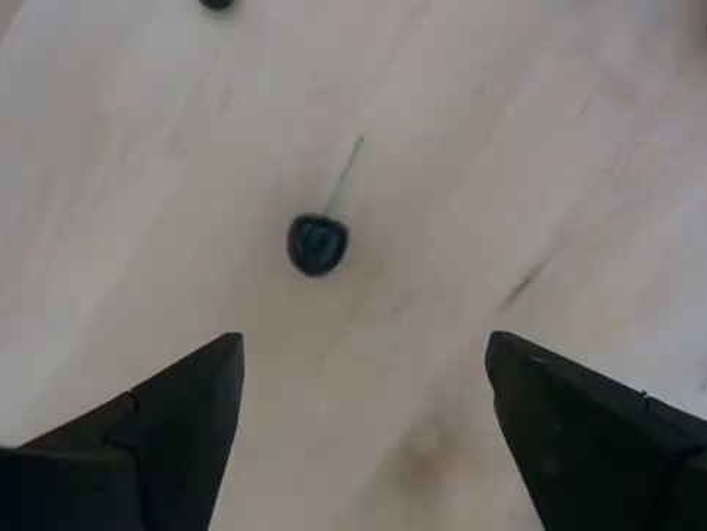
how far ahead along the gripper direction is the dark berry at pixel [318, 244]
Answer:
94 mm.
